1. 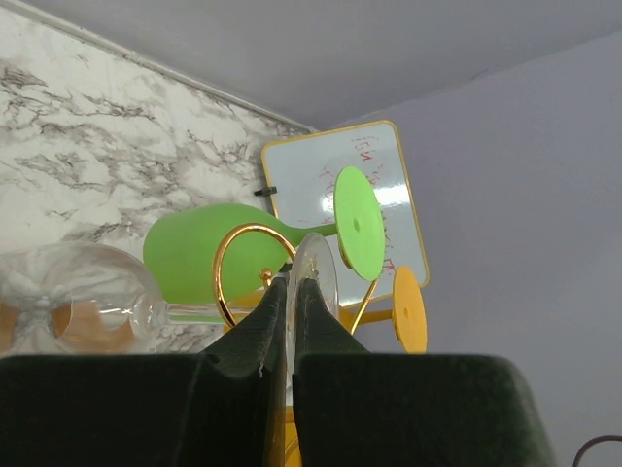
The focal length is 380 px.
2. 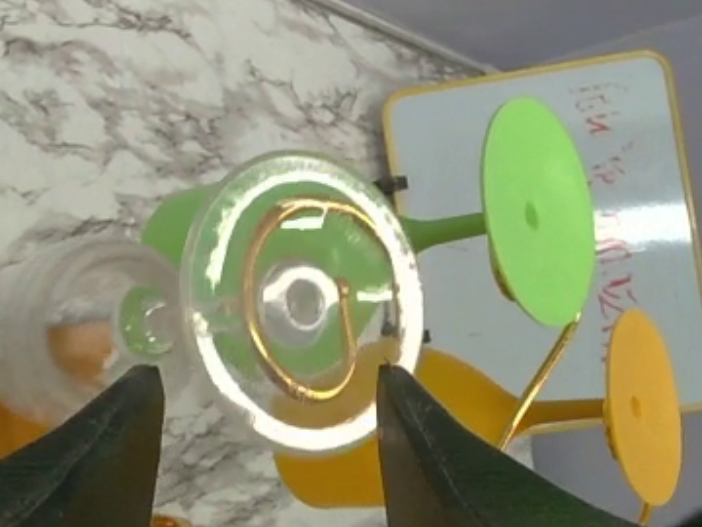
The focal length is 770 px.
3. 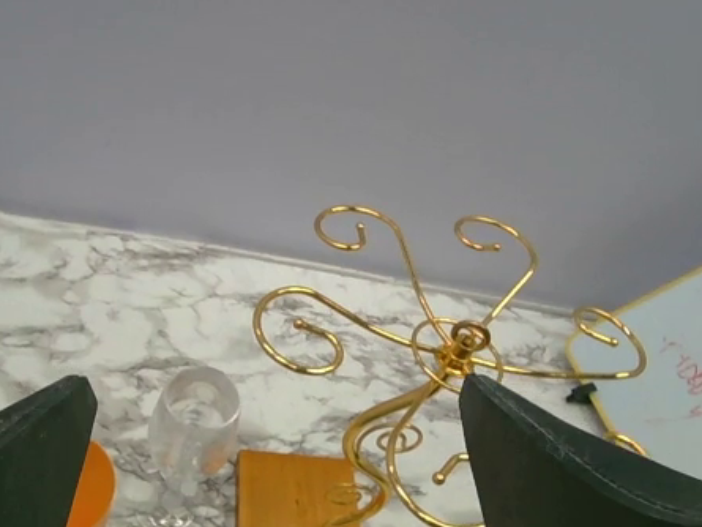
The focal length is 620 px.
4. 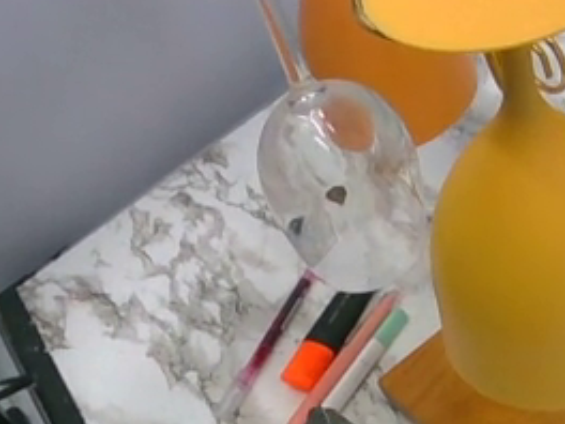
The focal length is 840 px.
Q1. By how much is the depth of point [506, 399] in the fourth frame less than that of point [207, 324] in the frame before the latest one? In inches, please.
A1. 16.4 inches

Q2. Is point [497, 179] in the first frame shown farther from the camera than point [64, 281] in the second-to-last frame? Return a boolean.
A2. True

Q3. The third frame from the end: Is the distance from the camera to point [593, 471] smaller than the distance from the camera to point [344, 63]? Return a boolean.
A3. False

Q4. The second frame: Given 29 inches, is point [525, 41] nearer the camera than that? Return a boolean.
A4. False

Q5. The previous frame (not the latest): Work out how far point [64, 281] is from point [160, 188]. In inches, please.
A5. 6.5 inches

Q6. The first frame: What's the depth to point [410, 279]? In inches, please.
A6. 13.0 inches

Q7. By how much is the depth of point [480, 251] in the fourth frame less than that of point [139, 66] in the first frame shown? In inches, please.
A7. 10.3 inches

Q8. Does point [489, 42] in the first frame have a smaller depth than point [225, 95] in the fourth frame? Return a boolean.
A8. True

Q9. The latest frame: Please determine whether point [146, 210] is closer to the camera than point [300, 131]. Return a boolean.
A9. False

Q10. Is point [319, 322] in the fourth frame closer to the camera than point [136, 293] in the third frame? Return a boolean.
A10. True

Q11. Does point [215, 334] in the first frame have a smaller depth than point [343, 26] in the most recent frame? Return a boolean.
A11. False

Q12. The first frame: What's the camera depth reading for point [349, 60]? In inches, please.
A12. 26.5 inches

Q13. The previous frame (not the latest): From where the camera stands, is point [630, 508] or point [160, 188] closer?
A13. Point [630, 508]

